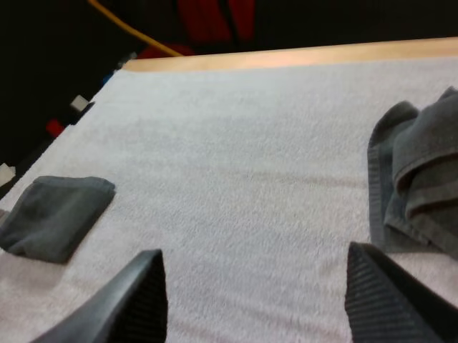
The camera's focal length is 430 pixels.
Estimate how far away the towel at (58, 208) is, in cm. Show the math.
Physical size ≈ 14.3 cm
Edges: (24, 256), (80, 178)
Size in the image = √((80 − 24)² + (256 − 178)²) = 96 px
Distance = focal length × physical size ÷ size in the image = 430 × 14.3 ÷ 96 = 64.1 cm
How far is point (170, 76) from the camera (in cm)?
91.1
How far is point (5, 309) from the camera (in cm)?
60.9
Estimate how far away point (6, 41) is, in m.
1.109
